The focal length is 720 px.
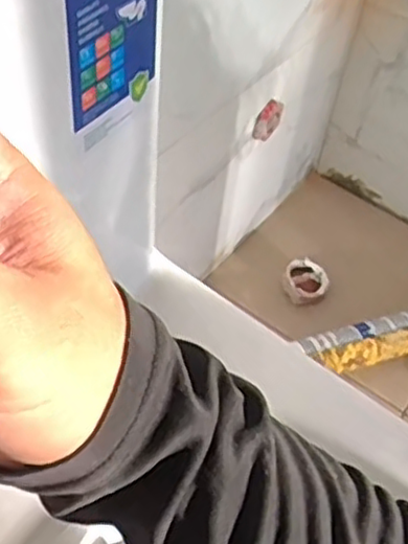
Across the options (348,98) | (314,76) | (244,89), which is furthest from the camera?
(348,98)

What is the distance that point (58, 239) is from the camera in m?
0.180

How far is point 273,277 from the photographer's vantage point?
0.988 meters

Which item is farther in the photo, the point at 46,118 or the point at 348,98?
the point at 348,98

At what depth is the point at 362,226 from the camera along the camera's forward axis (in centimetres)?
104.9

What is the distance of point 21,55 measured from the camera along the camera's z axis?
0.857 ft

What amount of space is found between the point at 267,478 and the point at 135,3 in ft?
0.664

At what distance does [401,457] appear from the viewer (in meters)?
0.397

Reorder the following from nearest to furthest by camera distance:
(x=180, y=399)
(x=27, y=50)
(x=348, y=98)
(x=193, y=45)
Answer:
(x=180, y=399) → (x=27, y=50) → (x=193, y=45) → (x=348, y=98)

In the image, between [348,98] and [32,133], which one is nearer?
[32,133]

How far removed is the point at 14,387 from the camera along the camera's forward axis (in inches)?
6.37

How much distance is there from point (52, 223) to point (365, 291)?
0.900 m

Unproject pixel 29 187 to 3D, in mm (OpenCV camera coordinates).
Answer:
(-45, -22, 183)

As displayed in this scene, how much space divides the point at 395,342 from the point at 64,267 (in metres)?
0.756

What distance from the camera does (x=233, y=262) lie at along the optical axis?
99.2 cm

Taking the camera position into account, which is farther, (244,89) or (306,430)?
(244,89)

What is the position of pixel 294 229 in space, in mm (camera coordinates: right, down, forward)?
(131, -62, 1043)

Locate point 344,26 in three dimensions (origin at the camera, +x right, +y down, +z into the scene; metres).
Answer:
(0.179, -0.313, 0.903)

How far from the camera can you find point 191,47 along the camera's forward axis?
24.09 inches

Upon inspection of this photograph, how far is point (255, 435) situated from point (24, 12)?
0.169 meters

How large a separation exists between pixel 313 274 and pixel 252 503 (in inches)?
29.51

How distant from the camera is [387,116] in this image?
0.996 metres
